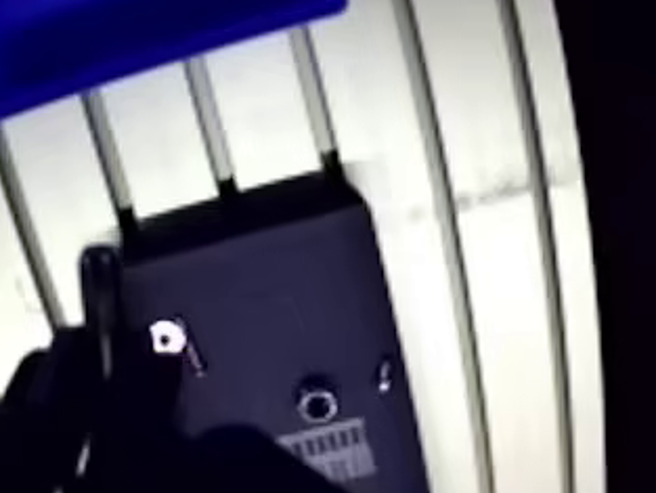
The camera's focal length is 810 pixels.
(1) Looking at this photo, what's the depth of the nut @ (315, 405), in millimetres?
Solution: Looks like 402 millimetres.
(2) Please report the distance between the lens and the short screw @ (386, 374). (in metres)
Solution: 0.400 metres from the camera.
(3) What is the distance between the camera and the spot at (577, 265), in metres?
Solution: 0.409 metres from the camera.
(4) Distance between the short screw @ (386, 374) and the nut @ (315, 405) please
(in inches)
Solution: Straight line: 1.6 inches.
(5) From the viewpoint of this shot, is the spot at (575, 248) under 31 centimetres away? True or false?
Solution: False.
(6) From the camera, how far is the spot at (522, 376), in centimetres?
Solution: Maybe 42.3 centimetres.
